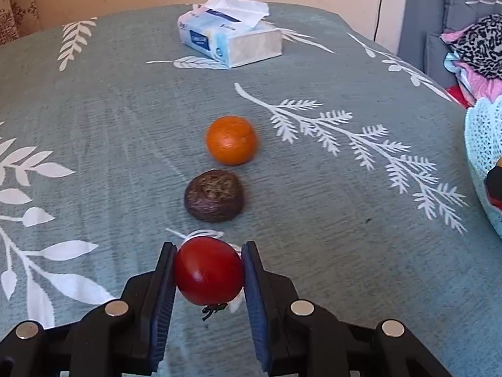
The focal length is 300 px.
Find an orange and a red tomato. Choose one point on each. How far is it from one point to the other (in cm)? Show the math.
Orange: pixel (230, 140), depth: about 22.3 cm
Red tomato: pixel (208, 270), depth: about 10.6 cm
Offset in the image plane: about 6.2 cm
Depth offset = 22.3 - 10.6 = 11.7 cm
Straight-line distance = sqrt(offset in the image plane^2 + depth offset^2) = sqrt(6.2^2 + 11.7^2) = 13.2 cm
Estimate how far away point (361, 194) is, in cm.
21.3
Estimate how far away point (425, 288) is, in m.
0.150
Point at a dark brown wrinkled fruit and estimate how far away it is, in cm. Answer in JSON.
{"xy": [213, 196], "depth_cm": 19.1}
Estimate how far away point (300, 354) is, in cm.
6.3
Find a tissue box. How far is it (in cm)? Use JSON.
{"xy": [230, 39], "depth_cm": 33.2}
